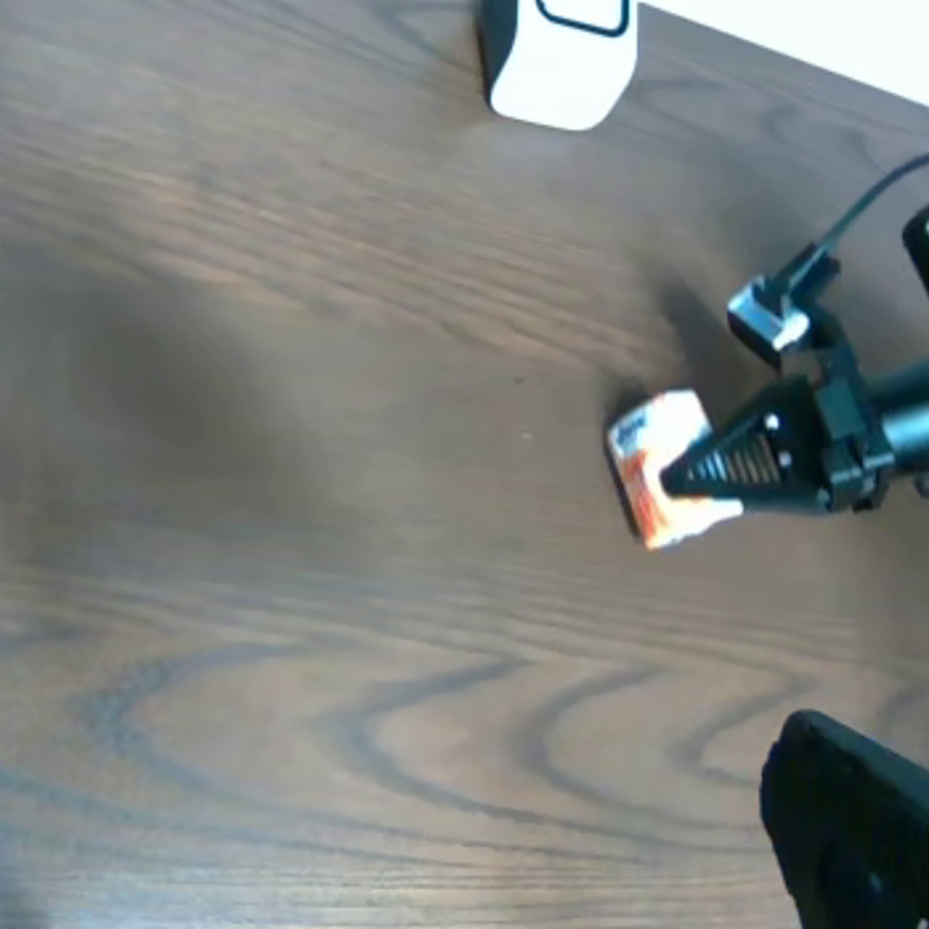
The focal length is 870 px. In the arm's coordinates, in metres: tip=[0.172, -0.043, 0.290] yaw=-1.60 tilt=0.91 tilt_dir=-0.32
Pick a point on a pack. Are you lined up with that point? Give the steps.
Pack: at (648, 471)
Where the gripper would land if it went straight down: (92, 800)
Offset right in the picture ≈ 0.273 m
Offset up in the picture ≈ 0.173 m
Picture right, in the arm's axes = (cos(yaw), sin(yaw)) = (cos(-1.60), sin(-1.60)) = (-0.029, -1.000)
Picture up, in the arm's axes = (-sin(yaw), cos(yaw)) = (1.000, -0.029)
Move = offset right × picture right + offset up × picture up = 0.273 × (-0.029, -1.000) + 0.173 × (1.000, -0.029) = (0.165, -0.278) m
Goal = tip + move = (0.172, -0.043) + (0.165, -0.278) = (0.337, -0.321) m
Distance to move = √(0.165² + (-0.278)²) = 0.323 m
Lined up (within 0.02 m)? 0.323 ≥ 0.02, so no
